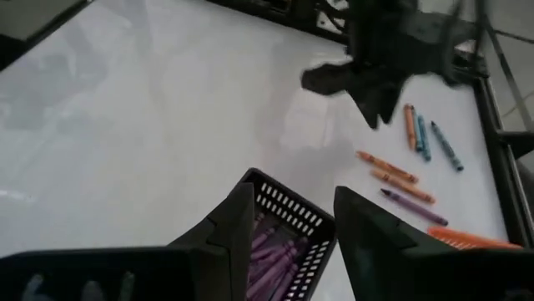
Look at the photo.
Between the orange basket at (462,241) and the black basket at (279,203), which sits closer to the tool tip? Pretty sure it's the black basket.
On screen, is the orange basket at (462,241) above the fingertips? No.
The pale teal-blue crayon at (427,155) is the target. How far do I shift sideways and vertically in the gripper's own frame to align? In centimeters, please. The in-plane displacement from the gripper axis to the pale teal-blue crayon at (427,155) amounts to 23.1 centimetres right and 9.4 centimetres down.
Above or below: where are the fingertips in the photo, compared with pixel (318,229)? The fingertips appear above pixel (318,229) in the photo.
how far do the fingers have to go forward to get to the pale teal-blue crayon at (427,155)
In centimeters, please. The pale teal-blue crayon at (427,155) is 28.5 centimetres ahead.
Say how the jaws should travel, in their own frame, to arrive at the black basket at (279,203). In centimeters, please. The fingertips will meet the black basket at (279,203) after a gripper-frame move of 0.1 centimetres right, 10.4 centimetres down and 16.7 centimetres forward.
